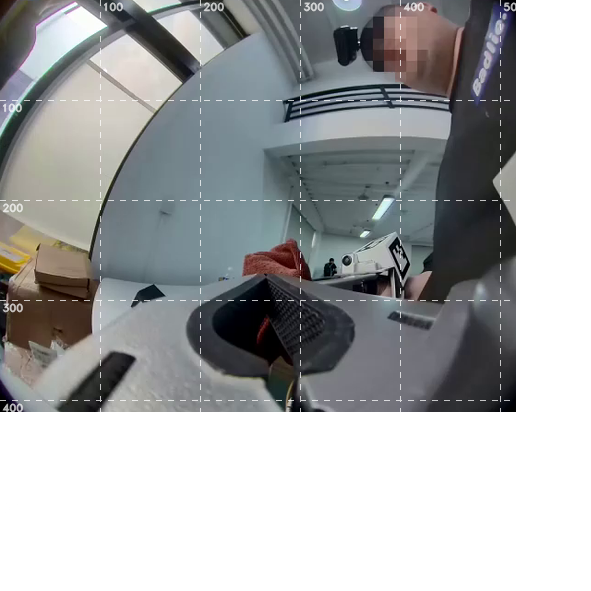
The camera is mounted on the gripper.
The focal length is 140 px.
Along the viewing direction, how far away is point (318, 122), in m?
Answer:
Around 1.32 meters.
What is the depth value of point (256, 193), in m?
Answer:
Around 1.59 meters.
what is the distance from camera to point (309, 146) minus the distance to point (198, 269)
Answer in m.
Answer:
0.36 meters.
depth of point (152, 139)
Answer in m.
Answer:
I'd estimate 0.70 meters.
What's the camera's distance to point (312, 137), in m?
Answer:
Approximately 1.32 meters.
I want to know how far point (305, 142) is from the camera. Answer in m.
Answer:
Approximately 1.35 meters.
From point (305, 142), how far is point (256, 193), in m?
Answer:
My estimate is 0.77 meters.
